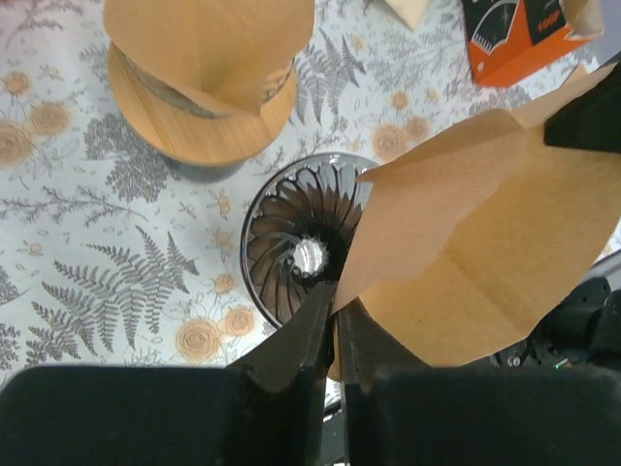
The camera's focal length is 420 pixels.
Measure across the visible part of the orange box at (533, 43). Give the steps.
Real span ~ 13.6 cm
Edge pixels: (468, 43), (585, 43)
Span in pixels = 585 - 468 = 117 px
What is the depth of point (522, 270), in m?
0.153
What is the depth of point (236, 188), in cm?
41.5
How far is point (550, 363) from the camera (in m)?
0.502
